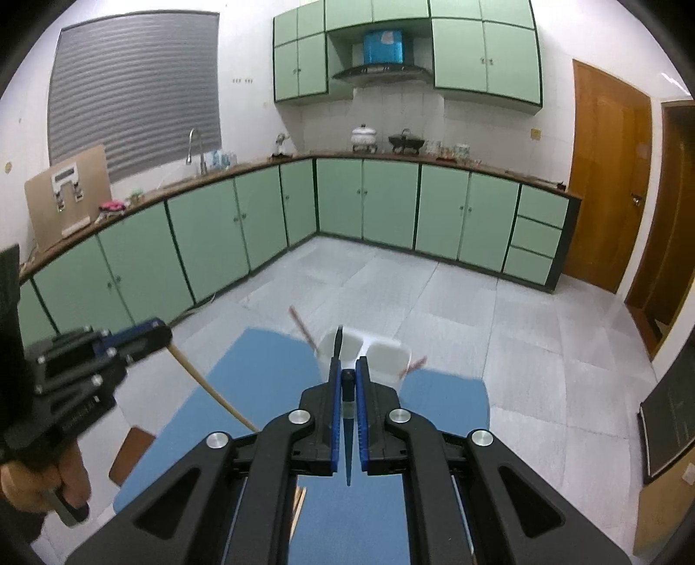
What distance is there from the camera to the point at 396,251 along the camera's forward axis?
2219 millimetres

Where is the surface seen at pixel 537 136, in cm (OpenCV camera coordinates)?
(159.1, -133.3, 150.1)

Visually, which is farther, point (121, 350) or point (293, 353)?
point (293, 353)

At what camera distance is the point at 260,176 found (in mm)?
1690

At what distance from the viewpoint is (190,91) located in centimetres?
133.4

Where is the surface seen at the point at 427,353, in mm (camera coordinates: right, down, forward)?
(392, 288, 1260)

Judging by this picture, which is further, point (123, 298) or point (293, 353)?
point (123, 298)

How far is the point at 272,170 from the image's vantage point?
1774 mm

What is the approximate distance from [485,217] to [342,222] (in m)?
1.24

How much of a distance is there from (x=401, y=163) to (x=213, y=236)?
142.3 centimetres

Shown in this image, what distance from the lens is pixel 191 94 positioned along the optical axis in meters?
1.36

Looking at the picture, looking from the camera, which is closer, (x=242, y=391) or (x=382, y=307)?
(x=242, y=391)

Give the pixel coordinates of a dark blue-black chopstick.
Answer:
(349, 439)

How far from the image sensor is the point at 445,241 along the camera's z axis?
76.71 inches

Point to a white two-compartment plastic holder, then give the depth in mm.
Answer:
[382, 352], 436 mm

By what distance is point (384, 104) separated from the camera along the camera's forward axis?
2031mm

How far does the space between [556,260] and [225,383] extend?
2.10 m

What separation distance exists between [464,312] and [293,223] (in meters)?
1.52

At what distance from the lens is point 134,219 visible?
3.316ft
